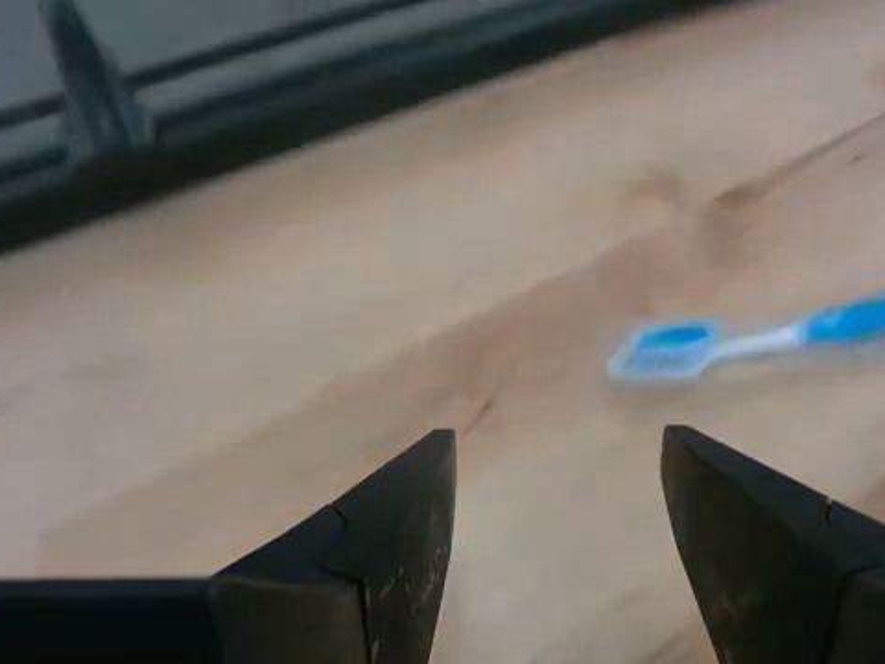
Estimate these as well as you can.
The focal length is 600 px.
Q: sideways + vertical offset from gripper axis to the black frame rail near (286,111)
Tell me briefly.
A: The gripper should go 9.0 cm left and 5.9 cm up.
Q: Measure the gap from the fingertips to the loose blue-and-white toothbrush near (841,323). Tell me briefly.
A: About 13.4 cm straight-line.
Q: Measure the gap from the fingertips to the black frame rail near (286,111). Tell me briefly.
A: About 16.7 cm straight-line.
